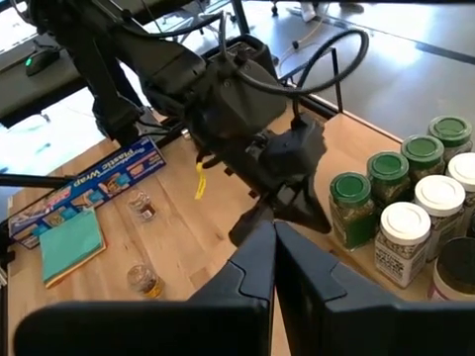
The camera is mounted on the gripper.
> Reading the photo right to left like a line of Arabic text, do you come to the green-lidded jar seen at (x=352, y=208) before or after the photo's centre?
Before
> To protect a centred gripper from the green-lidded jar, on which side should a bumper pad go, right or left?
Right
